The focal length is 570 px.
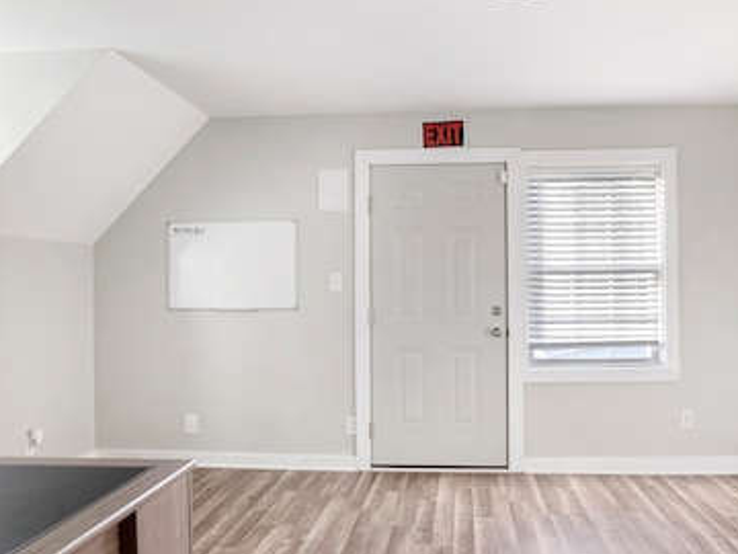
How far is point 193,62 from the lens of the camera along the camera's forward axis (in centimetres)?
319

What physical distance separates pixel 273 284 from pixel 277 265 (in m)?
0.13

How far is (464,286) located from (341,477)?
150 centimetres

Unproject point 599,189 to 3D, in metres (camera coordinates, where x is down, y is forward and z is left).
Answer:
(-0.59, 3.72, -1.57)

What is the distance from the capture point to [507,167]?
3752 millimetres

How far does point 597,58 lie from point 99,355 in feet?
12.4

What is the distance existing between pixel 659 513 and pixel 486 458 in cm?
113

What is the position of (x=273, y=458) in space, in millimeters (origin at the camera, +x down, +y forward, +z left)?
(1243, 4001, 626)

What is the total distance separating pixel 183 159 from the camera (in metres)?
4.19

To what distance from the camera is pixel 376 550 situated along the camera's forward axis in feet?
8.81

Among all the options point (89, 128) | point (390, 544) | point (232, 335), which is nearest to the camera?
point (390, 544)

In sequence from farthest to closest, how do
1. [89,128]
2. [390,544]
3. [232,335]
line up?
[232,335]
[89,128]
[390,544]

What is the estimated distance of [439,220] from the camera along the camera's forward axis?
3.84 metres

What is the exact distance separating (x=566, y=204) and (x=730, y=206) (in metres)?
1.07

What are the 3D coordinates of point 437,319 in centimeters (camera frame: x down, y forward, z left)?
(28, 382, -48)

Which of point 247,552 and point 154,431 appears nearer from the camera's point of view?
point 247,552

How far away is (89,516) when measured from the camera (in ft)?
3.72

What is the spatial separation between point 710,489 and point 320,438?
2.50 meters

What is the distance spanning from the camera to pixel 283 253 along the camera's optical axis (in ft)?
13.2

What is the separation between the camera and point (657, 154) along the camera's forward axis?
11.8 ft

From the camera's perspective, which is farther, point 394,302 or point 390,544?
point 394,302

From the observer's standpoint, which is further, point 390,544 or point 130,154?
point 130,154

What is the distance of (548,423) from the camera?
3677mm
